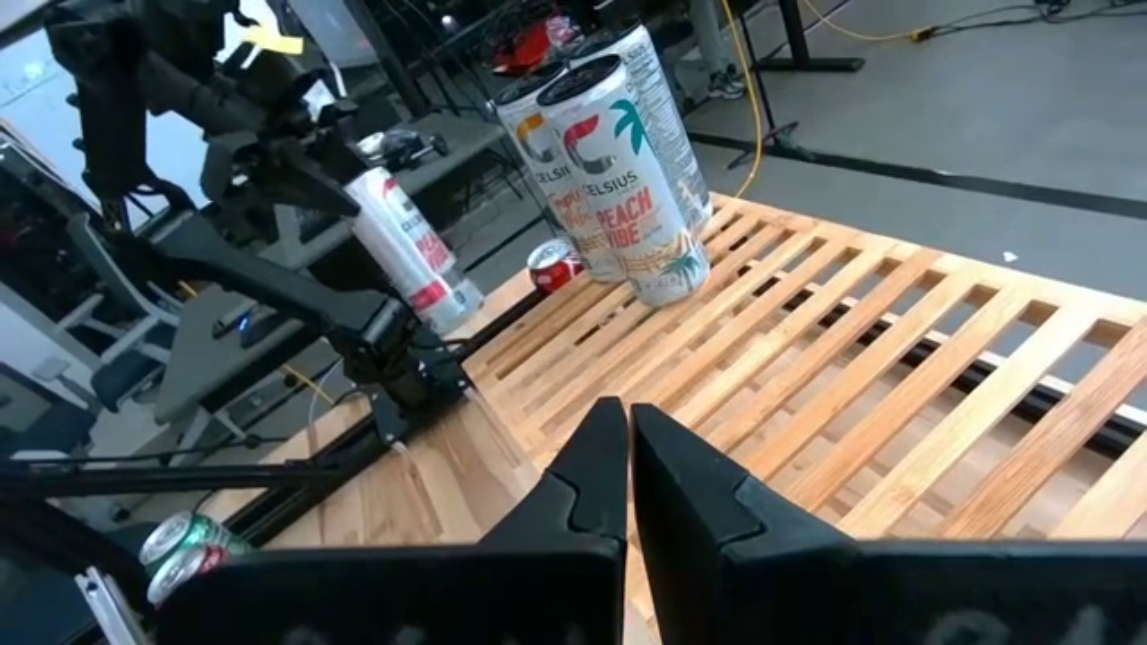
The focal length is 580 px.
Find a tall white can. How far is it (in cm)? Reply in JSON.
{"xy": [391, 230], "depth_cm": 52.9}
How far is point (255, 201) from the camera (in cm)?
47.8
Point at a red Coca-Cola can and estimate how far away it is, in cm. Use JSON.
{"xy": [551, 262], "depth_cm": 62.1}
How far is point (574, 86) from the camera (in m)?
0.334
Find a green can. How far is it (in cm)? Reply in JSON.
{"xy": [185, 531], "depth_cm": 55.2}
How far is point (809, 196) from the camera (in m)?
2.271
